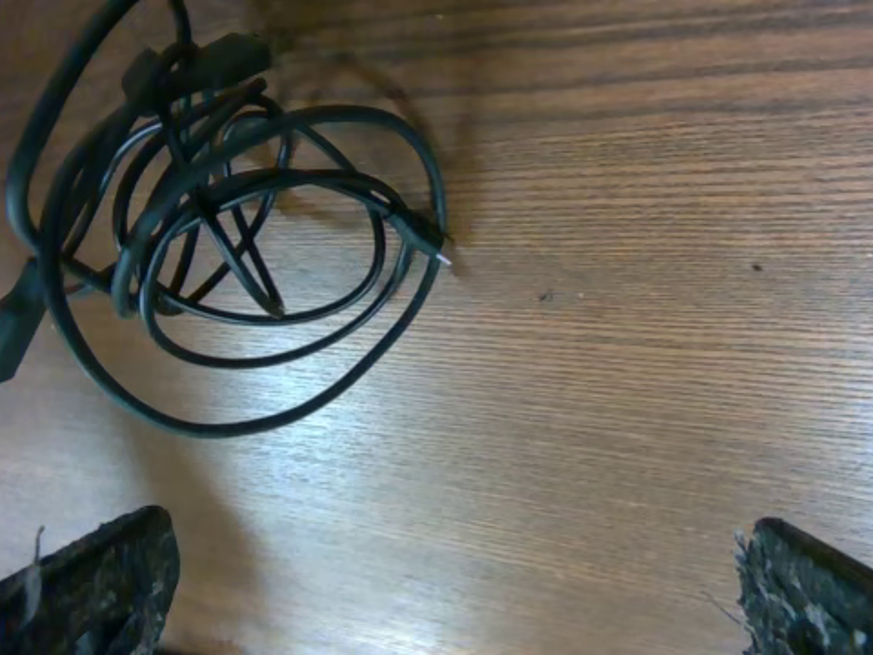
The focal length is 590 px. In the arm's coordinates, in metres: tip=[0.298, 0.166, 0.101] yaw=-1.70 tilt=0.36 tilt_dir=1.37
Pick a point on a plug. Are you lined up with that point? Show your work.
Plug: at (17, 317)
Spot straight below the gripper: (587, 309)
Gap right in the picture: about -0.124 m
Gap up in the picture: about 0.015 m
Picture right, in the arm's axes = (cos(yaw), sin(yaw)) = (cos(-1.70), sin(-1.70)) = (-0.129, -0.992)
Picture up, in the arm's axes = (-sin(yaw), cos(yaw)) = (0.992, -0.129)
Move = gap right * picture right + gap up * picture up = -0.124 * (-0.129, -0.992) + 0.015 * (0.992, -0.129) = (0.031, 0.121) m
Goal = tip + move = (0.298, 0.166) + (0.031, 0.121) = (0.329, 0.287) m
Distance to move = sqrt(0.031^2 + 0.121^2) = 0.125 m
Lined up (within 0.02 m)? 0.125 >= 0.02, so no
